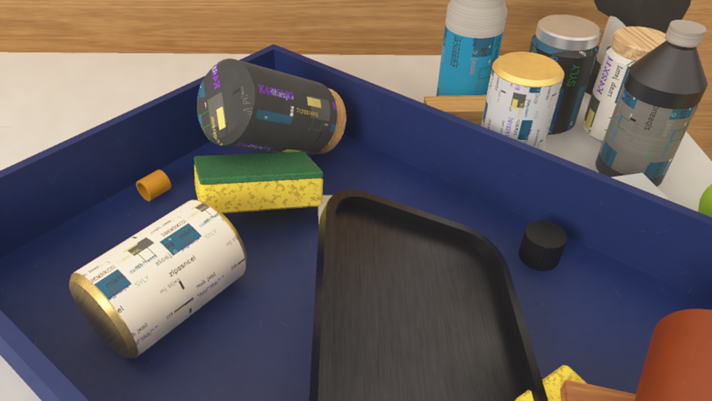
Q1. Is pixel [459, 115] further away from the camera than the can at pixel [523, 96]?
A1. yes

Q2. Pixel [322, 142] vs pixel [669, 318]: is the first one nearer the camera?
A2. no

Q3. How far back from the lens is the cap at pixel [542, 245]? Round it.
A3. ~47 cm

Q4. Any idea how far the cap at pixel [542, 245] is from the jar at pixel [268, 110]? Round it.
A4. ~26 cm

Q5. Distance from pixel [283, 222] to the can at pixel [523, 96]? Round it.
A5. ~25 cm

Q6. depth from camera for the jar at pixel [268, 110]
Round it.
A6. ~50 cm

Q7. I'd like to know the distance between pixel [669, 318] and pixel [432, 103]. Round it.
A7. ~34 cm

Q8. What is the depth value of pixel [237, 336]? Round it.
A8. ~43 cm

